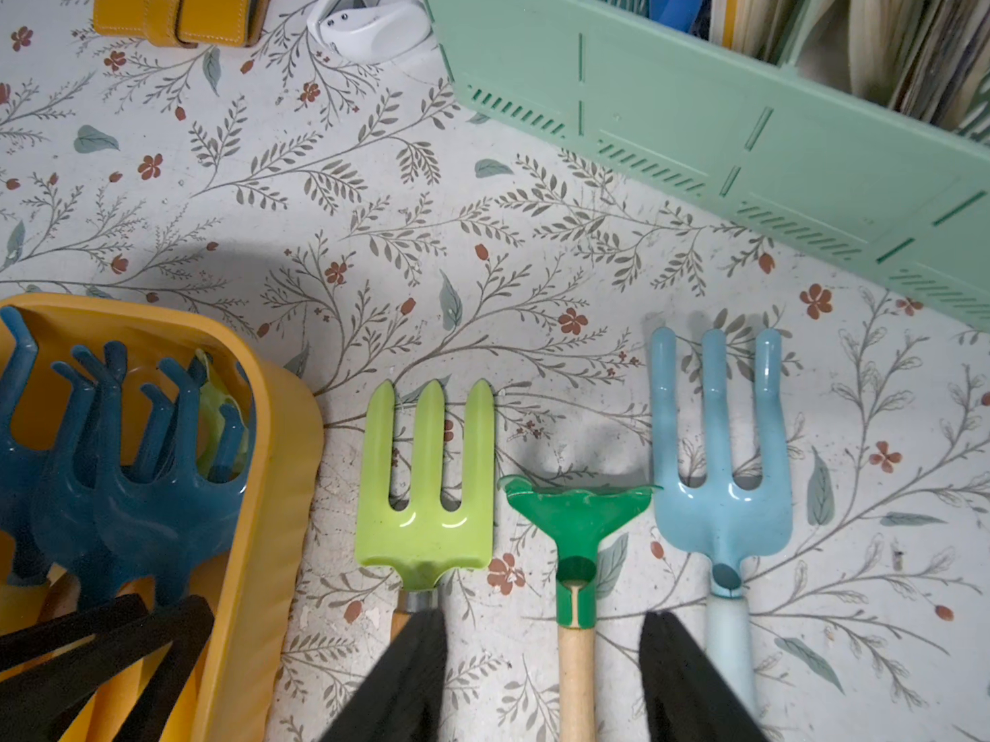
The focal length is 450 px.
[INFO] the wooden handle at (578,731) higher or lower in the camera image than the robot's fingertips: lower
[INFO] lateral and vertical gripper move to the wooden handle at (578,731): right 0.012 m / down 0.131 m
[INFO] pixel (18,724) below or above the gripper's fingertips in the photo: below
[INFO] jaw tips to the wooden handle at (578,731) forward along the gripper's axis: 0.051 m
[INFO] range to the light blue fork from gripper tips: 0.153 m
